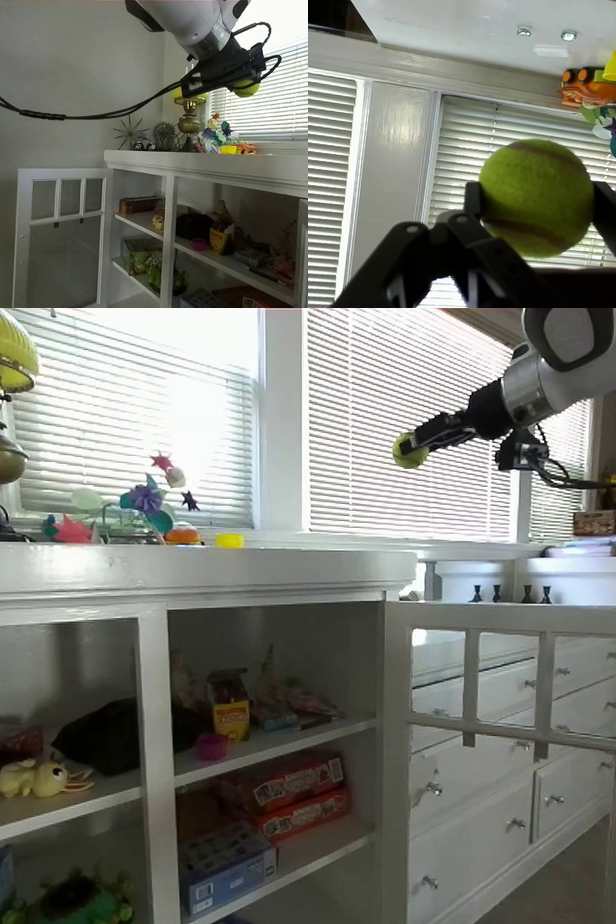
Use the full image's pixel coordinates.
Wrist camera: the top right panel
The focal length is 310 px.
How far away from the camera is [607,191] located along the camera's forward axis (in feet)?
0.476

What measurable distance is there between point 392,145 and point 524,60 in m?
0.349

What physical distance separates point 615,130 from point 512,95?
0.864ft

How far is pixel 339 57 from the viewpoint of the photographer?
0.678 meters

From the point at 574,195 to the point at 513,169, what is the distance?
0.099 feet

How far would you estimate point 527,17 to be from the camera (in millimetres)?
367

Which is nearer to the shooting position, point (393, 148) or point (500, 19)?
point (500, 19)

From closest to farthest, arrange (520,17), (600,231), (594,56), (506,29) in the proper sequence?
(600,231) < (520,17) < (506,29) < (594,56)

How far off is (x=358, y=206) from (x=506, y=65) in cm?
46.1

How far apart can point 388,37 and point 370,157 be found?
0.905 ft

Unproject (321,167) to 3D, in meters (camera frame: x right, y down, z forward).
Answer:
(-0.317, 0.032, 0.730)

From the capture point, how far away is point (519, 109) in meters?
0.771

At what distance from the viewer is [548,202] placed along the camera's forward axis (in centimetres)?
13.8

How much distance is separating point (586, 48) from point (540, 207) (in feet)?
1.279

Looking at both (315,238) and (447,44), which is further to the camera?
(315,238)

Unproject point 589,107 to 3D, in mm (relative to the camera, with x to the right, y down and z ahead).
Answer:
(254, -93, 613)

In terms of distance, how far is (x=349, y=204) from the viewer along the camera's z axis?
740 millimetres

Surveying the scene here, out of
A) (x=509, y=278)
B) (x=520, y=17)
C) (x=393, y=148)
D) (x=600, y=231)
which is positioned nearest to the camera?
(x=509, y=278)

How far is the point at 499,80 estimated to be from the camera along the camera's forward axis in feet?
2.356

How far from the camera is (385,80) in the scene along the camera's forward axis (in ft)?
2.274

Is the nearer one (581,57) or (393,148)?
(581,57)

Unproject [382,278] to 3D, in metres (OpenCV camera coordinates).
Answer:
(-0.023, 0.036, 0.091)

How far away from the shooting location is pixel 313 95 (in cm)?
70.6
